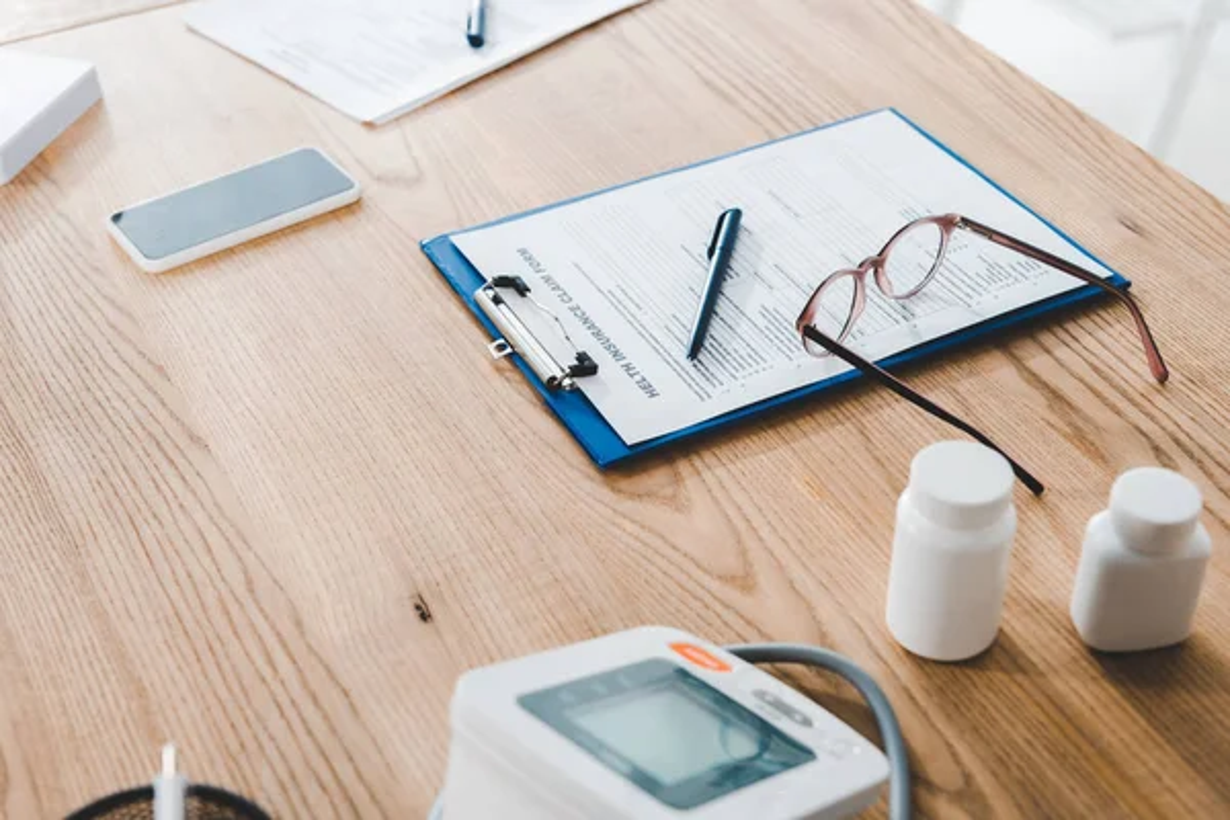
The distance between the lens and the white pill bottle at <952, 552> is 37.7 in.
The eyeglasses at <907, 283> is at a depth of 46.7 in.
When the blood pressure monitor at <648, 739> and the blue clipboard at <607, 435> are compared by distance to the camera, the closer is the blood pressure monitor.
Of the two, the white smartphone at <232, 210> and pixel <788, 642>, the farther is the white smartphone at <232, 210>.
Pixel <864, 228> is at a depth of 48.4 in.
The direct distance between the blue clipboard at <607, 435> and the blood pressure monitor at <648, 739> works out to 9.8 in.
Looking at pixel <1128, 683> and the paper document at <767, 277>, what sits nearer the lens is pixel <1128, 683>.
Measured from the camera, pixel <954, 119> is 52.5 in away.
